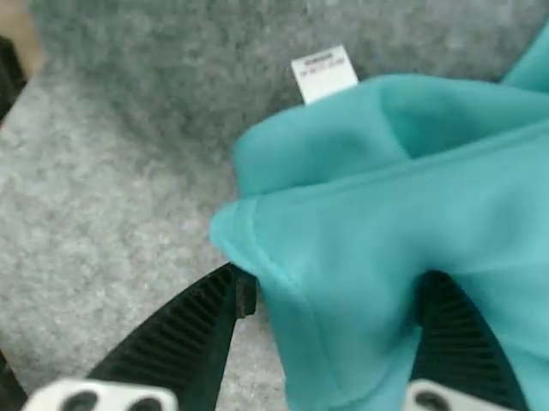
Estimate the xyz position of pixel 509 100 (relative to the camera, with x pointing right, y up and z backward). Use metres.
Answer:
(0.055, 0.026, -0.095)

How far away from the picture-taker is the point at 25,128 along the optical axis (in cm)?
10.7

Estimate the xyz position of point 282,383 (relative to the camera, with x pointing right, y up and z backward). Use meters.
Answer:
(0.000, -0.069, -0.150)

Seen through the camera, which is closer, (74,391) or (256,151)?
(74,391)

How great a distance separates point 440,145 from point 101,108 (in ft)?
0.30

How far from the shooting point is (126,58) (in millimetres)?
99

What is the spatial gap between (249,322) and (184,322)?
0.05 meters

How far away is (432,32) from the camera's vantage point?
0.319ft

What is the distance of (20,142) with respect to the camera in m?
0.11

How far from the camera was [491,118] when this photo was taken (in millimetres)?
97

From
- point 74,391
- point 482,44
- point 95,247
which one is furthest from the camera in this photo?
point 95,247

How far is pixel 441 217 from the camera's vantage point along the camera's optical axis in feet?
0.34

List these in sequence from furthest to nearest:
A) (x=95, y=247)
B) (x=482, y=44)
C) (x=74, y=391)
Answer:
1. (x=95, y=247)
2. (x=482, y=44)
3. (x=74, y=391)

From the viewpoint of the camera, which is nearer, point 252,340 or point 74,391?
point 74,391

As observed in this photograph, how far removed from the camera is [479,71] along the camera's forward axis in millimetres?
101

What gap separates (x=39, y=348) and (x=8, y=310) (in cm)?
1.9

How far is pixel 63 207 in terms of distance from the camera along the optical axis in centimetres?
11.8

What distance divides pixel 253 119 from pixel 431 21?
0.05 metres

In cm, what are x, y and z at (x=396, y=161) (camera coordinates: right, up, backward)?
(3.0, 1.2, -10.2)

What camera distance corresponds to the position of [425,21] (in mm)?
96

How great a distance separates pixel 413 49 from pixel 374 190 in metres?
0.04

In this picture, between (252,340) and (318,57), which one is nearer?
(318,57)
